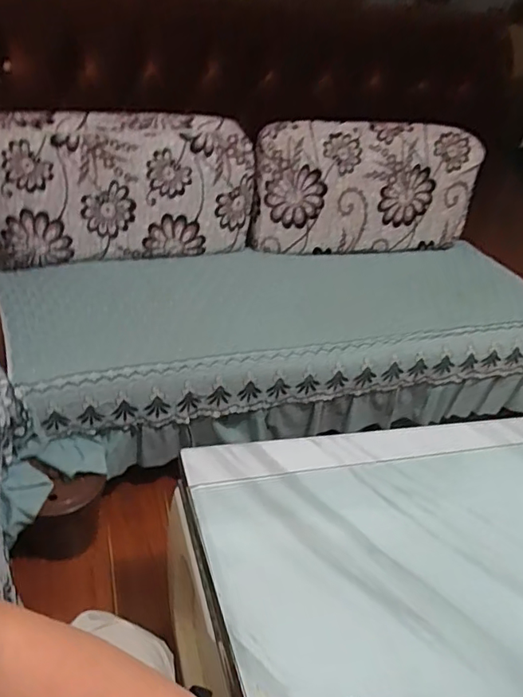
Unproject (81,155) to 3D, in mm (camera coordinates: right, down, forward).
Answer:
(-444, -463, 1335)

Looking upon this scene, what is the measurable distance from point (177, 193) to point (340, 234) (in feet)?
1.653

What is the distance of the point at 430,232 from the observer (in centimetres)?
177.2

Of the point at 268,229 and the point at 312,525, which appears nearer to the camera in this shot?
the point at 312,525

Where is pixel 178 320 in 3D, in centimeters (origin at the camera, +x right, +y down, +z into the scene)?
(-19.9, -6.1, 125.2)

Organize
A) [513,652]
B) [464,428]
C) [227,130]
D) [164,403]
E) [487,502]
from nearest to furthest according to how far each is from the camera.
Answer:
[513,652], [487,502], [464,428], [164,403], [227,130]

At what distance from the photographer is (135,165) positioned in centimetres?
140.2

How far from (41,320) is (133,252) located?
0.376m

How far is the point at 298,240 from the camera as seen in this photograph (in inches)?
64.33

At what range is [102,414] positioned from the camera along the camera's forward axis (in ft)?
3.677

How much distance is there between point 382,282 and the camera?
1604 mm

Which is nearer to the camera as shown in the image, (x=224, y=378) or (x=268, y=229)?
(x=224, y=378)

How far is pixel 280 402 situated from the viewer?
4.207ft

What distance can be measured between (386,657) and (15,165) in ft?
4.394

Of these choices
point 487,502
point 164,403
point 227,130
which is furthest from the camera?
point 227,130

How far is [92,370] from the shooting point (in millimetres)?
1088

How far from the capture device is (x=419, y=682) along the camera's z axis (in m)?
0.577

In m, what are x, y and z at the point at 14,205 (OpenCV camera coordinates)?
(-0.622, -0.355, 1.332)

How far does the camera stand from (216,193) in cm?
147.6

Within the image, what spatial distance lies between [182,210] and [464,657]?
1.214 metres

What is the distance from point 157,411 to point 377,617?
2.223 feet

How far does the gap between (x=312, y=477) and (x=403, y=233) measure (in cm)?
112.9

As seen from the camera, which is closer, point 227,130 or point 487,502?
point 487,502
